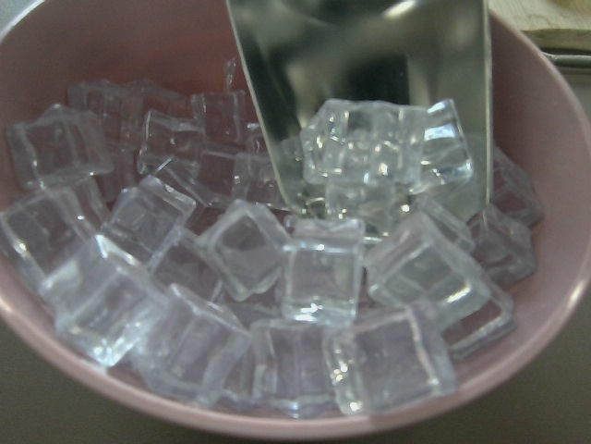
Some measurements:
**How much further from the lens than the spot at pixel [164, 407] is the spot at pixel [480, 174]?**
62 mm

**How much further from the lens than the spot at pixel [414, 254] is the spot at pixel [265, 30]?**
51 mm

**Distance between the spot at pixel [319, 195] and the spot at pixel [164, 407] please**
83 mm

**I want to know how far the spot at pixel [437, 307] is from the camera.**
102 mm

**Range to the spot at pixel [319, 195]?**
146 mm

